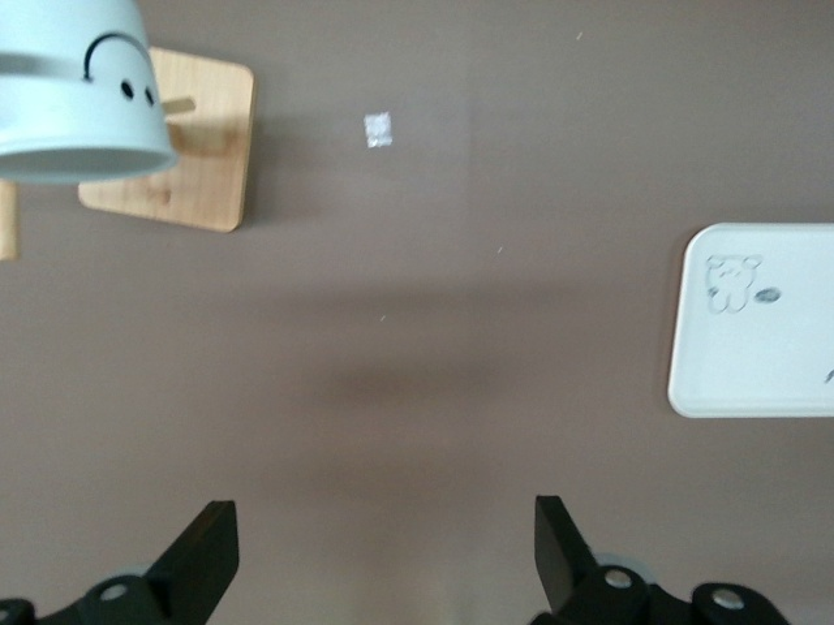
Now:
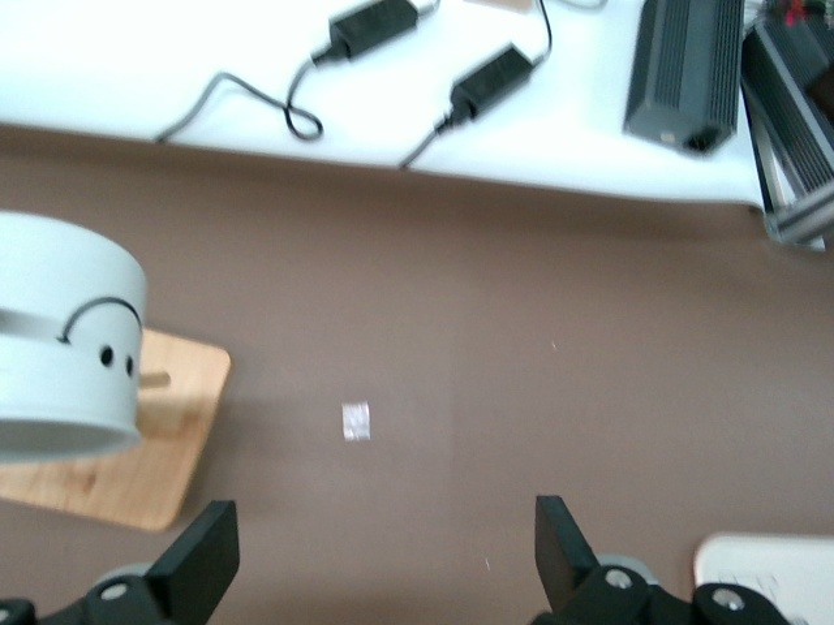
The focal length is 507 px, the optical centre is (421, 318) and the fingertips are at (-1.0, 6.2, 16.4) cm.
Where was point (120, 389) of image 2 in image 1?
[148, 118]
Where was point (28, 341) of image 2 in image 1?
[59, 82]
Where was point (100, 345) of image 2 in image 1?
[119, 80]
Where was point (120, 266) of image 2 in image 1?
[112, 2]
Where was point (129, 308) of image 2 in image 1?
[131, 42]
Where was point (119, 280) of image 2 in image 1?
[115, 13]
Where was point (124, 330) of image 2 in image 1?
[134, 63]
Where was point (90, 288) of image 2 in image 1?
[93, 25]
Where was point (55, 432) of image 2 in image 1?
[113, 157]
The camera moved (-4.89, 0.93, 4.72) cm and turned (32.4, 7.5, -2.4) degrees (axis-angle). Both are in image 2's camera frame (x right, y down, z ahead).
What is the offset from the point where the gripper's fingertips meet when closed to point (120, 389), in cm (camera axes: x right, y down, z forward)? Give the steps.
Same point in image 1: (148, 118)
Lens distortion: small
Corrected for the turn = (148, 118) rotated by (-32.4, -7.5, 2.4) degrees = (78, 399)
Parallax in x = 78 − 120 = -42 px
Pixels from centre = 78 − 421 = -343 px
Depth = (focal length × move right − pixels from centre × move ahead) ÷ parallax = (507 × (-4.89) − (-343) × 4.72) ÷ (-42) = (-2479.23 − (-1618.96)) ÷ (-42) = -860.27 ÷ (-42) = 20.5 cm
Right of the camera = (x − centre x) × depth ÷ focal length = (120 − 421) × 20.5 ÷ 507 = -12.2 cm
Down from the camera = (y − centre y) × depth ÷ focal length = (389 − 318) × 20.5 ÷ 507 = 2.9 cm
Offset = (right, down, depth) − fingertips = (-12.2, 2.9, 20.5) − (-1.0, 6.2, 16.4) = (-11.2, -3.3, 4.1) cm
Would the fingertips close on that exact spot? no
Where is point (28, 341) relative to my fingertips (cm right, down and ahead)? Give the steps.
Same point in image 1: (59, 82)
Lens distortion: small, but the shift is too small to rely on once the turn is undone
Estimated depth ≈ 18.4 cm
Right of the camera ≈ -14.5 cm
Down from the camera ≈ 0.9 cm
Offset = (right, down, depth) − fingertips = (-14.5, 0.9, 18.4) − (-1.0, 6.2, 16.4) = (-13.5, -5.3, 2.0) cm
Would the fingertips close on that exact spot? no
